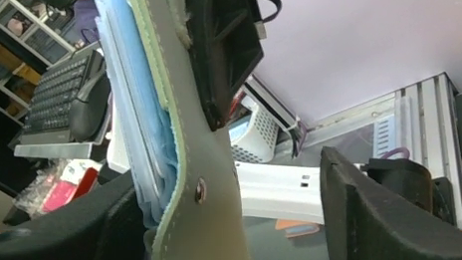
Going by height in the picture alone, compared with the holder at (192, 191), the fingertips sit higher.
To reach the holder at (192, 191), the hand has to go left.
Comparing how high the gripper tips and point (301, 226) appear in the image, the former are higher.
